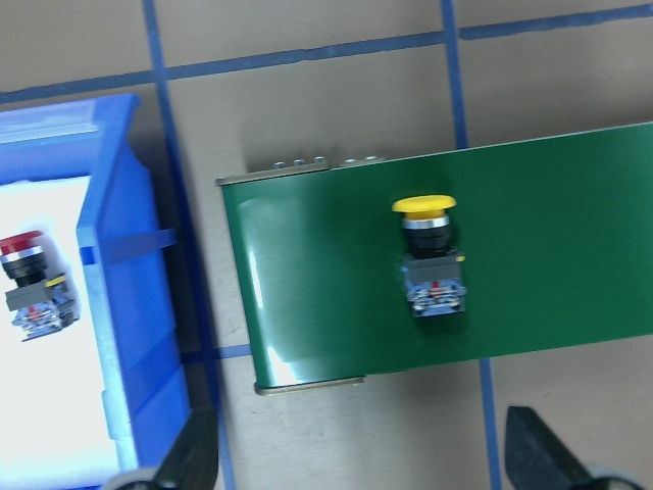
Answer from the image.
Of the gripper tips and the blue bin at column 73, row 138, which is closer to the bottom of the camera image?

The gripper tips

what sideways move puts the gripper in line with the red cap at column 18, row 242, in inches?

Left 9.5 in

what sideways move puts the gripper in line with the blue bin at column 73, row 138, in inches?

Left 7.5 in

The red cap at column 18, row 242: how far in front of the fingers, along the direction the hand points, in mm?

187 mm

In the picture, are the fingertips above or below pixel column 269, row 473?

Above

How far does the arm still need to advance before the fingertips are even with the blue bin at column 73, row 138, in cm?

18.1 cm

